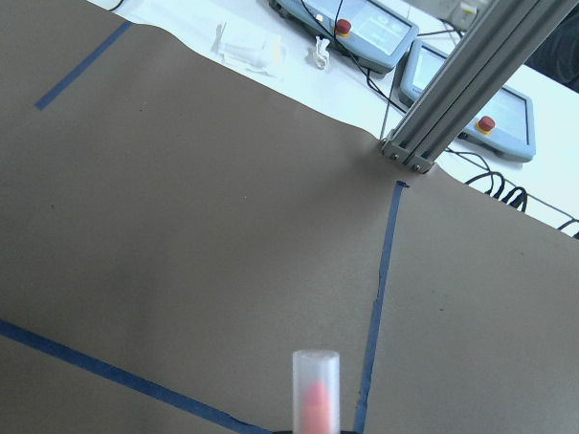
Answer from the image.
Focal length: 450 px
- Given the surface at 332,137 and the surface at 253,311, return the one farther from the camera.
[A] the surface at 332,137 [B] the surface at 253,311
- [A] the surface at 332,137
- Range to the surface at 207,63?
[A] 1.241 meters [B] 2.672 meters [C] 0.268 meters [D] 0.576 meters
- [D] 0.576 meters
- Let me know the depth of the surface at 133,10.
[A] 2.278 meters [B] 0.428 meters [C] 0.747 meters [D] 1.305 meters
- [C] 0.747 meters
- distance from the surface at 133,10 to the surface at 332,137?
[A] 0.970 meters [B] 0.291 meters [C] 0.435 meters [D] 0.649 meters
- [C] 0.435 meters
